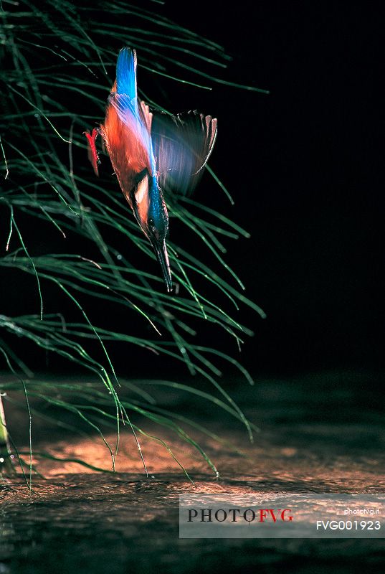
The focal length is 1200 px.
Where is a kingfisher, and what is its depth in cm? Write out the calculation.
Position in the image: (151, 153)
Opposite edges: (127, 47), (170, 290)
Apparent span = √((170 - 127)² + (290 - 47)²) = 247 px
Actual span ≈ 16.5 cm
Distance from the camera = focal length × actual span / apparent span = 1200 × 16.5 / 247 = 80.2 cm
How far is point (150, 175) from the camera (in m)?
0.789
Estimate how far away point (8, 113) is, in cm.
105.8
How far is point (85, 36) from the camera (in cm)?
97.9
